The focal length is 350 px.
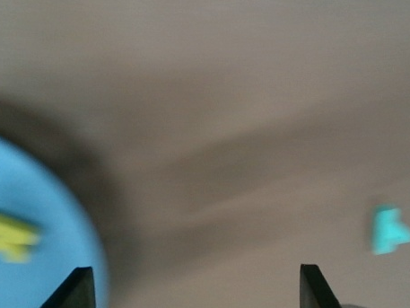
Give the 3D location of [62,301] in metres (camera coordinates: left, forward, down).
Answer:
(0.050, 0.125, 0.052)

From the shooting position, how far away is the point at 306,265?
0.476ft

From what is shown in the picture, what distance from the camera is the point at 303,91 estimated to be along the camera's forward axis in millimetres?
201

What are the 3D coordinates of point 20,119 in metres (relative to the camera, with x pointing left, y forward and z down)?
(0.101, 0.193, -0.019)

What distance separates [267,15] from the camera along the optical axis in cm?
18.5

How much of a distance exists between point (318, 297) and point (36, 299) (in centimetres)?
18.4

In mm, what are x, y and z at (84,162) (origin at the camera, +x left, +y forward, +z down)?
(69, 205, 5)

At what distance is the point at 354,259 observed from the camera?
0.247 metres

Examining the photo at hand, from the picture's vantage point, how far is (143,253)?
0.753ft

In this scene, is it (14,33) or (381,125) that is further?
(381,125)

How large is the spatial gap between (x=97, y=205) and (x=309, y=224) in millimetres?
138

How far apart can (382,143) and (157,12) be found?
0.519 feet

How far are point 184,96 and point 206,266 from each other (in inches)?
4.58

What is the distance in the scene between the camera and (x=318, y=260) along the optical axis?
0.244m

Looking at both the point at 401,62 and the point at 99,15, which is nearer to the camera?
the point at 99,15

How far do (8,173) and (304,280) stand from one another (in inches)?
6.40

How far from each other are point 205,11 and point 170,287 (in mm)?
178

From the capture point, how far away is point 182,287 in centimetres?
24.2

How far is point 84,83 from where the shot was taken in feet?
0.621

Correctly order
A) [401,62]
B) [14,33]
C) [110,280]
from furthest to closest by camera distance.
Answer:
[110,280] > [401,62] > [14,33]

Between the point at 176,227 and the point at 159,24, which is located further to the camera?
the point at 176,227

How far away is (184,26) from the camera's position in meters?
0.183

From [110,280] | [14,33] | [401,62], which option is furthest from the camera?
[110,280]
